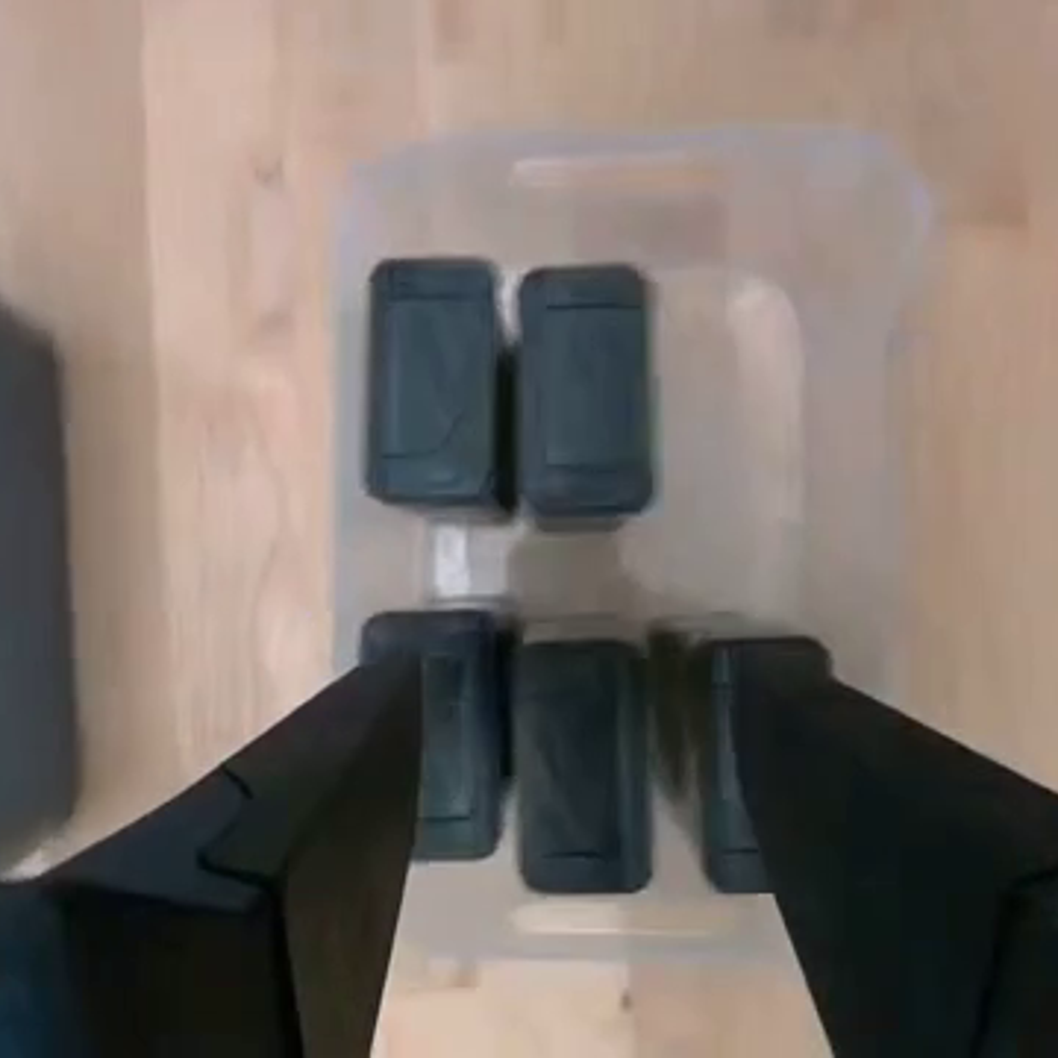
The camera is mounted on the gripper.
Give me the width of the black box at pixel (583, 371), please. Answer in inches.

1.2 inches

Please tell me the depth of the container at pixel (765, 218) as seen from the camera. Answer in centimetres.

30.1 centimetres

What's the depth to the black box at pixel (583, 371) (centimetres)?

21.7 centimetres

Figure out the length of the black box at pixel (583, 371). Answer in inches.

2.2 inches

